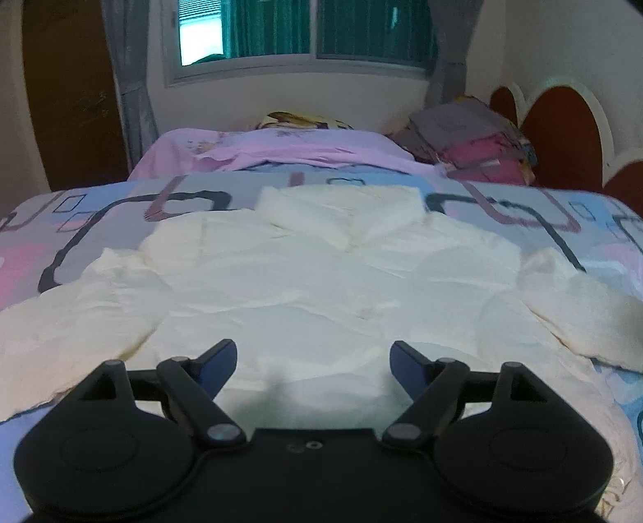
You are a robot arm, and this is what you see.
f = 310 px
[request] 30 cm: is the surface at x=133, y=195 farther than that from the camera?
[reply] Yes
[request] Is the surface at x=319, y=312 more remote from the camera than the surface at x=220, y=70?
[reply] No
[request] Between the surface at x=219, y=180 and the surface at x=462, y=217, which is further from where the shot was taken?
[reply] The surface at x=219, y=180
[request] The surface at x=308, y=267 vs the surface at x=292, y=412: how much deeper into the scene is the first in centimeters? Roughly is fine.
[reply] 12 cm
[request] Tell me the distance between the surface at x=133, y=195 and the surface at x=462, y=217. I need it in centimeters. Roughly is fine.
[reply] 57 cm
[request] If I drew a straight line from the surface at x=292, y=412 to the surface at x=308, y=267, how long would it be in centimeters? Roughly is fine.
[reply] 15 cm
